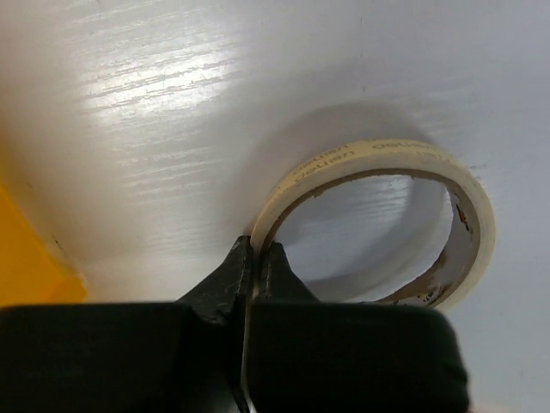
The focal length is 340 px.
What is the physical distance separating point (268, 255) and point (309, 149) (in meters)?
0.045

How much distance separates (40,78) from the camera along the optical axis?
11.9 centimetres

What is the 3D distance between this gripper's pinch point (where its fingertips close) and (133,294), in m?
0.070

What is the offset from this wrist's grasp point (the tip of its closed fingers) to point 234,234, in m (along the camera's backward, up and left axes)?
(-0.001, 0.006, 0.012)

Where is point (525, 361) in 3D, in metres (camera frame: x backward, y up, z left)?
(-0.194, -0.088, -0.145)

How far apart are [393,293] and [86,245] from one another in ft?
0.476

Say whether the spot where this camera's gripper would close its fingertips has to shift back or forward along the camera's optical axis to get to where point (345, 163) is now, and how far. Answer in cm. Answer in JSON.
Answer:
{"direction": "back", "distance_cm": 3.7}

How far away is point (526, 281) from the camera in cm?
16.7

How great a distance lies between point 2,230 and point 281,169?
0.356 ft

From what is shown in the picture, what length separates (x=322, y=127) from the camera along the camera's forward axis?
13.0 centimetres

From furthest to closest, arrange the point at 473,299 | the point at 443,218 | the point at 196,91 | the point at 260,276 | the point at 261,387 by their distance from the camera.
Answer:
1. the point at 473,299
2. the point at 443,218
3. the point at 196,91
4. the point at 260,276
5. the point at 261,387

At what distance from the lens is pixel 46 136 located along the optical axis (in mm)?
128

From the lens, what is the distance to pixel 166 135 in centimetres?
13.0

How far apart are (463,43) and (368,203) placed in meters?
0.067

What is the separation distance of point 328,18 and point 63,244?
14.4 cm

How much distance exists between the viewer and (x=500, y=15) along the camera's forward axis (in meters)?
0.114

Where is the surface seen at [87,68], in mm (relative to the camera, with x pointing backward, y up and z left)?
(-118, 50, 66)

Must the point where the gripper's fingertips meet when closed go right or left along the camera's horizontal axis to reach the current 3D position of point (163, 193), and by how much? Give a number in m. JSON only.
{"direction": "left", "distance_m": 0.040}

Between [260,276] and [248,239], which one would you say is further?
[248,239]

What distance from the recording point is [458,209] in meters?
0.131

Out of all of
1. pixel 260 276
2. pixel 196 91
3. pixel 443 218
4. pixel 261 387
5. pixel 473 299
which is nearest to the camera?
pixel 261 387

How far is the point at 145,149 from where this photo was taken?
0.132 meters

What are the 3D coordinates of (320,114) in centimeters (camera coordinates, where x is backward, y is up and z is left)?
(-12.7, 3.6, -1.7)

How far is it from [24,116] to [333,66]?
0.116 m

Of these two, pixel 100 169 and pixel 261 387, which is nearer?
pixel 261 387

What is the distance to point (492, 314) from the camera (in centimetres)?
17.6

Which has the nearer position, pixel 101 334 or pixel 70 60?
pixel 101 334
